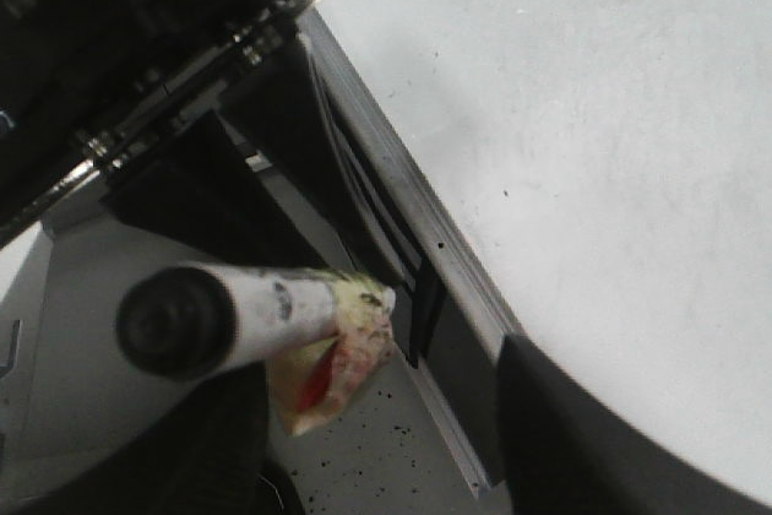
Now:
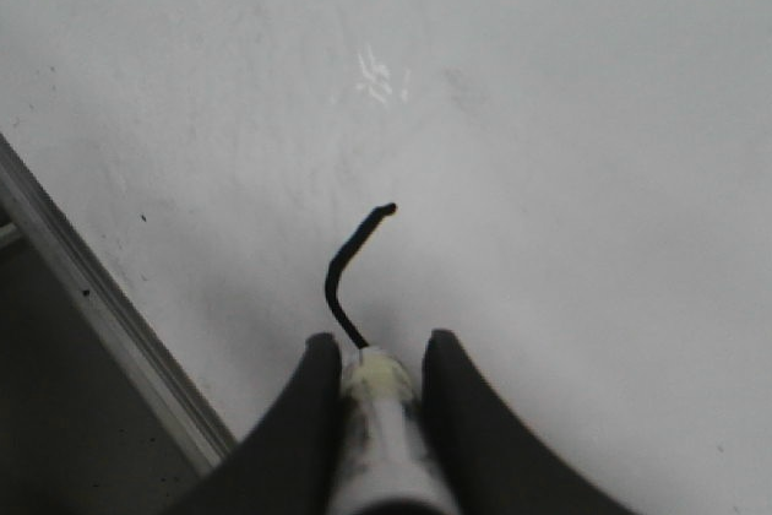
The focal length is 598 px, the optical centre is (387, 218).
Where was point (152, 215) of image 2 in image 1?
[515, 192]
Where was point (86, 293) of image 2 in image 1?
[440, 245]
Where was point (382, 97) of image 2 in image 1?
out of view
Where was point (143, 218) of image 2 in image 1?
[506, 194]
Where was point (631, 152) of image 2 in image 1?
out of view
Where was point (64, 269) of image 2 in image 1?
[422, 221]
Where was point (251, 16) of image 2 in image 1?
[656, 35]
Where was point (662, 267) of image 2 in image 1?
out of view
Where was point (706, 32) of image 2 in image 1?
out of view
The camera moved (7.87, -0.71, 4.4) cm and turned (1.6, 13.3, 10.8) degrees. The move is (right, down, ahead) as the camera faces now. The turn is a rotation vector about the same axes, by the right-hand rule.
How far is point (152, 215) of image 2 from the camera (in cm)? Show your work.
In image 1: (515, 192)
Lens distortion: small
With the camera's turn undone = (515, 192) rotated by (-1.6, -13.3, -10.8) degrees = (370, 199)
Parallax in x = 370 - 152 = 218 px
Pixels from centre = 370 - 387 = -17 px
Depth = (focal length * move right - pixels from centre * move ahead) / parallax = (598 * 7.87 - (-17) * 4.4) / 218 = (4706.26 - (-74.8)) / 218 = 4781.06 / 218 = 21.9 cm
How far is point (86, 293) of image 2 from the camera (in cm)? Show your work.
In image 1: (440, 245)
Lens distortion: small
With the camera's turn undone = (440, 245) rotated by (-1.6, -13.3, -10.8) degrees = (307, 265)
Parallax in x = 307 - 86 = 221 px
Pixels from centre = 307 - 387 = -80 px
Depth = (focal length * move right - pixels from centre * move ahead) / parallax = (598 * 7.87 - (-80) * 4.4) / 221 = (4706.26 - (-352)) / 221 = 5058.26 / 221 = 22.9 cm
